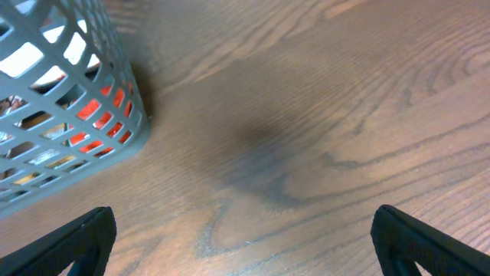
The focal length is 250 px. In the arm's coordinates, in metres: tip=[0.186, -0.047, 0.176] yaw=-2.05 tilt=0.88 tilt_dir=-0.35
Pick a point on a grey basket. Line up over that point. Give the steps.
Grey basket: at (75, 126)
Spot straight below the gripper: (269, 245)
Error right in the picture ≈ -0.163 m
Error up in the picture ≈ 0.092 m
Picture right, in the arm's axes = (cos(yaw), sin(yaw)) = (cos(-2.05), sin(-2.05)) = (-0.461, -0.887)
Picture up, in the arm's axes = (-sin(yaw), cos(yaw)) = (0.887, -0.461)
Move = error right · picture right + error up · picture up = -0.163 · (-0.461, -0.887) + 0.092 · (0.887, -0.461) = (0.157, 0.102) m
Target = tip + move = (0.186, -0.047) + (0.157, 0.102) = (0.343, 0.055) m
Distance to move = √(0.157² + 0.102²) = 0.187 m
Lined up already (within 0.02 m)? 0.187 ≥ 0.02, so no
